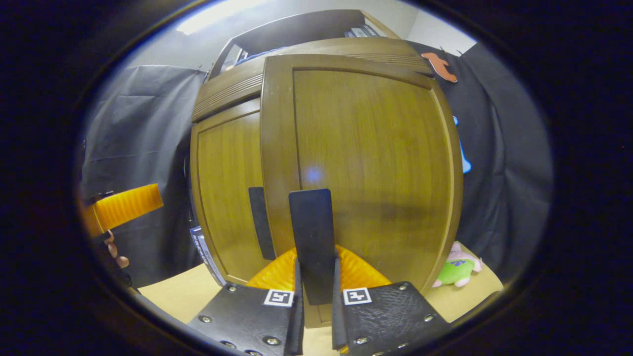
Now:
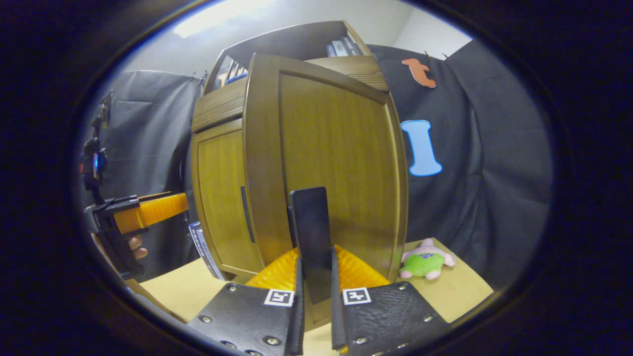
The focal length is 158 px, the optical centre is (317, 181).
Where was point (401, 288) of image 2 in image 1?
on the gripper
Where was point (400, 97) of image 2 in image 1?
hidden
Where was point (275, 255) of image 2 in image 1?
hidden
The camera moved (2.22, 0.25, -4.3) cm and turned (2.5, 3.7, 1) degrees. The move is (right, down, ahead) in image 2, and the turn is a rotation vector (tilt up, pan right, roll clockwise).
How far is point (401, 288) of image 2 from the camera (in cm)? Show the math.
Same point in image 1: it moves with the camera, so can't triangulate
Estimated depth ≈ 6.3 cm
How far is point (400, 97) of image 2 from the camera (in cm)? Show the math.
Same point in image 1: hidden, so can't triangulate
Estimated depth ≈ 59.1 cm
